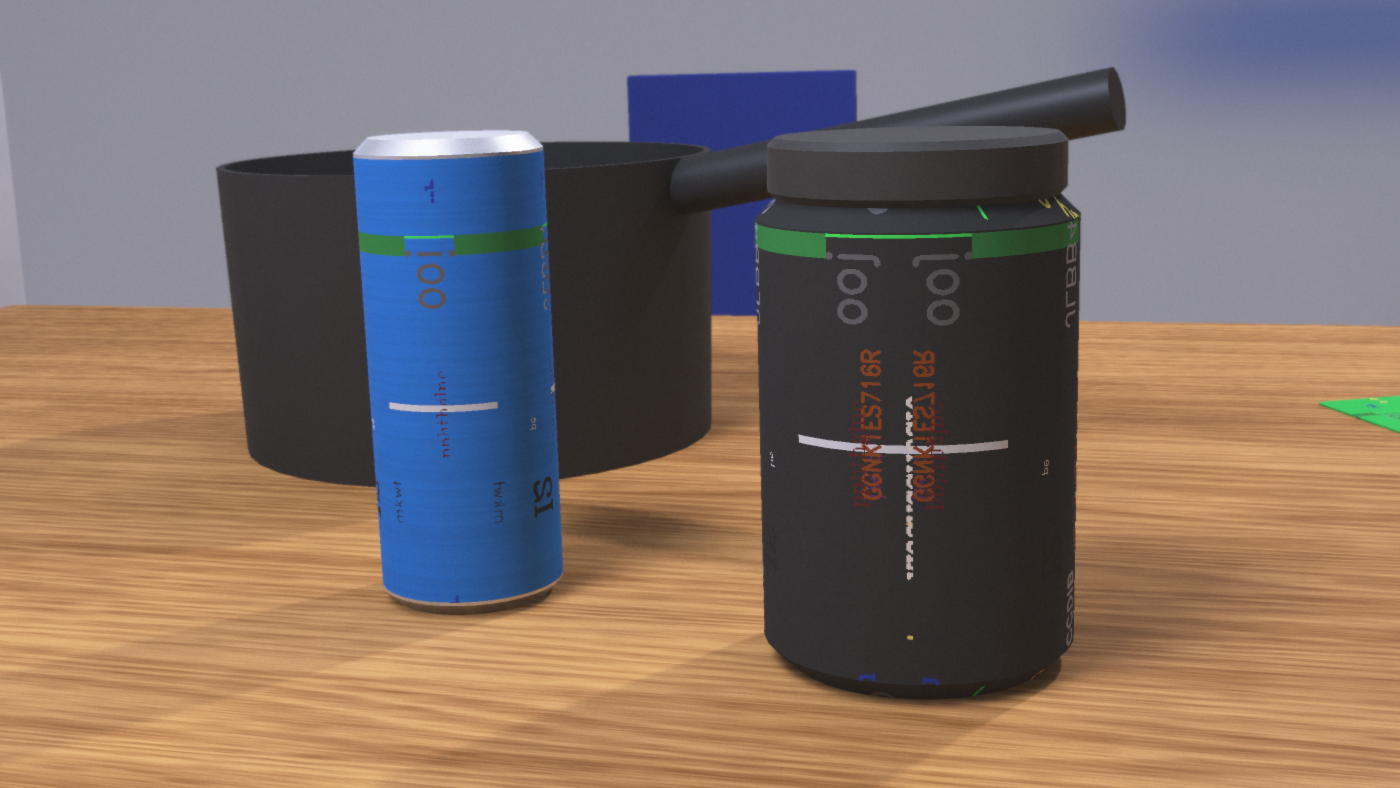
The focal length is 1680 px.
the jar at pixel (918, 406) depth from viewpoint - 0.387 metres.
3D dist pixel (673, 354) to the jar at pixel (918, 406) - 0.275 metres.
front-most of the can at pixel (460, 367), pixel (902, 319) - Pixel (902, 319).
